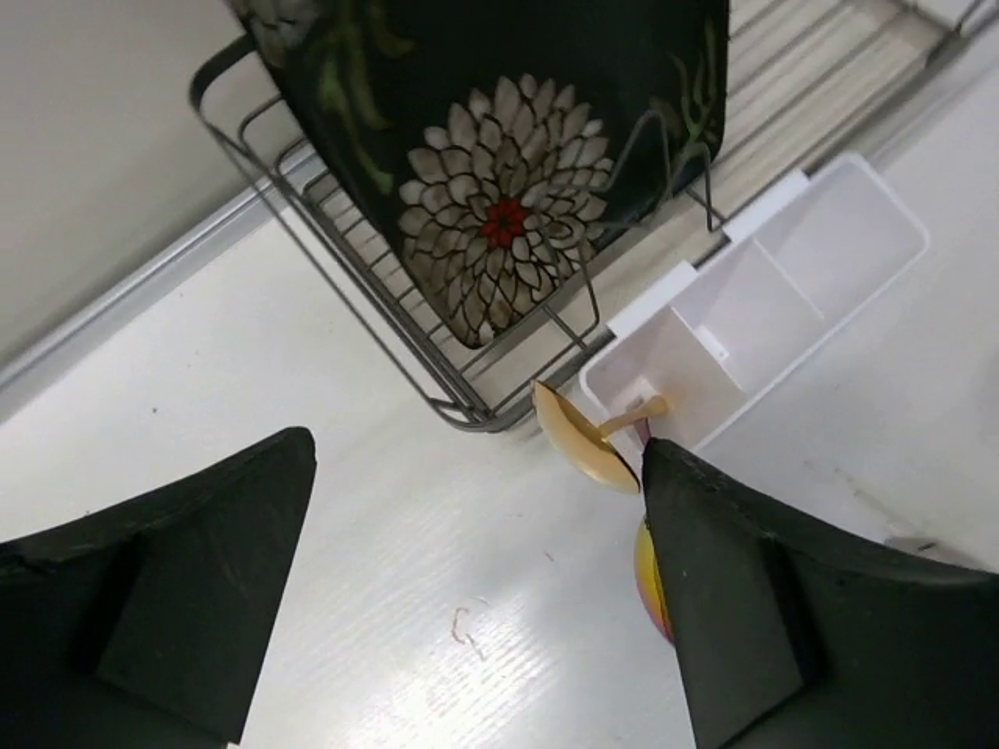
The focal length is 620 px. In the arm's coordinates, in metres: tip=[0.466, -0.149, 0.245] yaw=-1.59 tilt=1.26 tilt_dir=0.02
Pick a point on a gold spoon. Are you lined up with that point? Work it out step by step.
Gold spoon: at (581, 442)
Spot straight below the gripper: (539, 548)
Offset right in the image ≈ 0.026 m
Offset up in the image ≈ 0.004 m
Image right, in the arm's axes = (cos(yaw), sin(yaw)) = (cos(-1.59), sin(-1.59)) = (-0.019, -1.000)
Image up, in the arm's axes = (-sin(yaw), cos(yaw)) = (1.000, -0.019)
Move = offset right * image right + offset up * image up = 0.026 * (-0.019, -1.000) + 0.004 * (1.000, -0.019) = (0.004, -0.026) m
Target = tip + move = (0.466, -0.149) + (0.004, -0.026) = (0.470, -0.175) m
Length of the move = sqrt(0.004^2 + (-0.026)^2) = 0.026 m
Lined up (within 0.02 m)? 0.026 >= 0.02, so no
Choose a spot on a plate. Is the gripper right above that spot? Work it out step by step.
Plate: at (500, 173)
Spot straight below the gripper: (539, 548)
Offset right in the image ≈ -0.007 m
Offset up in the image ≈ 0.156 m
Image right, in the arm's axes = (cos(yaw), sin(yaw)) = (cos(-1.59), sin(-1.59)) = (-0.019, -1.000)
Image up, in the arm's axes = (-sin(yaw), cos(yaw)) = (1.000, -0.019)
Move = offset right * image right + offset up * image up = -0.007 * (-0.019, -1.000) + 0.156 * (1.000, -0.019) = (0.156, 0.004) m
Target = tip + move = (0.466, -0.149) + (0.156, 0.004) = (0.622, -0.145) m
Length of the move = sqrt(0.156^2 + 0.004^2) = 0.156 m
Lined up (within 0.02 m)? 0.156 >= 0.02, so no
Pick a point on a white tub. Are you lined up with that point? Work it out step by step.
White tub: at (776, 291)
Spot straight below the gripper: (539, 548)
Offset right in the image ≈ 0.106 m
Offset up in the image ≈ 0.086 m
Image right, in the arm's axes = (cos(yaw), sin(yaw)) = (cos(-1.59), sin(-1.59)) = (-0.019, -1.000)
Image up, in the arm's axes = (-sin(yaw), cos(yaw)) = (1.000, -0.019)
Move = offset right * image right + offset up * image up = 0.106 * (-0.019, -1.000) + 0.086 * (1.000, -0.019) = (0.084, -0.108) m
Target = tip + move = (0.466, -0.149) + (0.084, -0.108) = (0.550, -0.257) m
Length of the move = sqrt(0.084^2 + (-0.108)^2) = 0.137 m
Lined up (within 0.02 m)? 0.137 >= 0.02, so no
